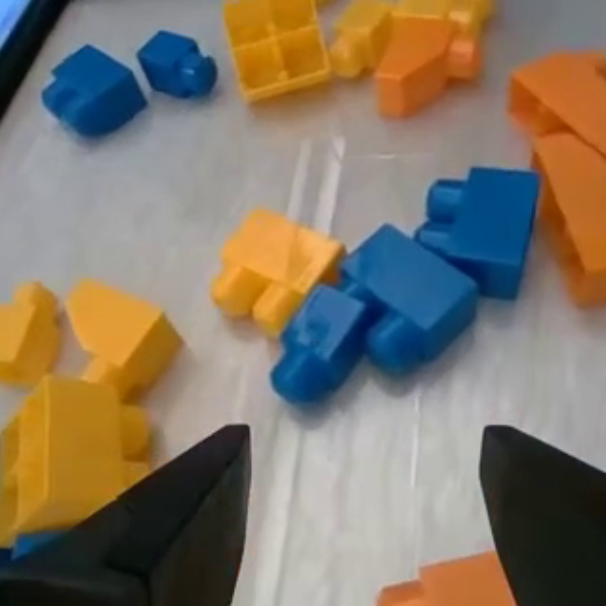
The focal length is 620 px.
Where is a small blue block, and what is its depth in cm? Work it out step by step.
Location: (181, 73)
Opposite edges: (149, 42), (205, 94)
Size in the image = sqrt((205 - 149)**2 + (94 - 42)**2) = 76 px
Real size ~ 5.8 cm
Depth = focal length * real size / size in the image = 620 * 5.8 / 76 = 47.3 cm
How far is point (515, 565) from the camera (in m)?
0.091
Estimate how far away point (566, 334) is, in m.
0.315
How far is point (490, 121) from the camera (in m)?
0.397
